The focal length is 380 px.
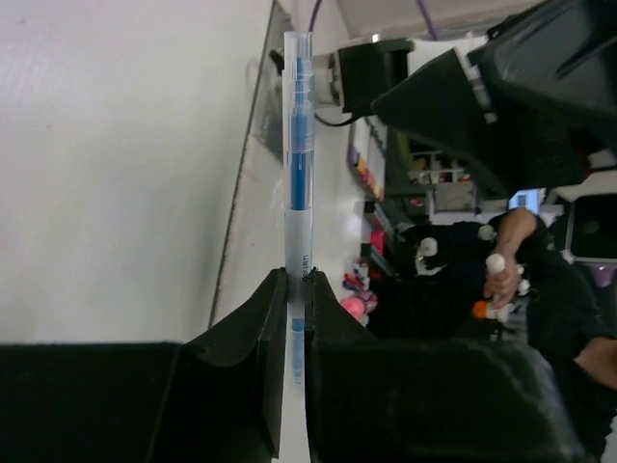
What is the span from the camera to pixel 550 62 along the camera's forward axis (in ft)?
0.48

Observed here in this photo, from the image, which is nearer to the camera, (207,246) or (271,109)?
(207,246)

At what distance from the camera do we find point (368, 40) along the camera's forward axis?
424 mm

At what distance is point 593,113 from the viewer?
0.15m

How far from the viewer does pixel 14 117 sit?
21.3 cm

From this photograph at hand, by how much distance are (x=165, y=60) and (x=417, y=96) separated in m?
0.23

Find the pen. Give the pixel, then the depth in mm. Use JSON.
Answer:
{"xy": [297, 164], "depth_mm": 121}

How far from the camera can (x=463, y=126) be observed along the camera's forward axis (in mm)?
216

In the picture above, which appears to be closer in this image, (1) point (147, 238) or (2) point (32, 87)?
(2) point (32, 87)

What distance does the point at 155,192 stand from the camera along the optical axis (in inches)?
12.24

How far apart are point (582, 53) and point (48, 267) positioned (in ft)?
0.98

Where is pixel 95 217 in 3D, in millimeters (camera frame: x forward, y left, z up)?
(260, 150, 10)

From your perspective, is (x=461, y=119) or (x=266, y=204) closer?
(x=461, y=119)

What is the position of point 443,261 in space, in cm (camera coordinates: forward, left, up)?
(113.8, -39.7, -9.1)

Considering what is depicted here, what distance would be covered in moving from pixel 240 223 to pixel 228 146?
0.08 meters

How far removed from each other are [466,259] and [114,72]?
42.04 inches

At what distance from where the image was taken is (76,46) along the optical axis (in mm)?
247

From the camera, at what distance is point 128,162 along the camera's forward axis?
0.28 m
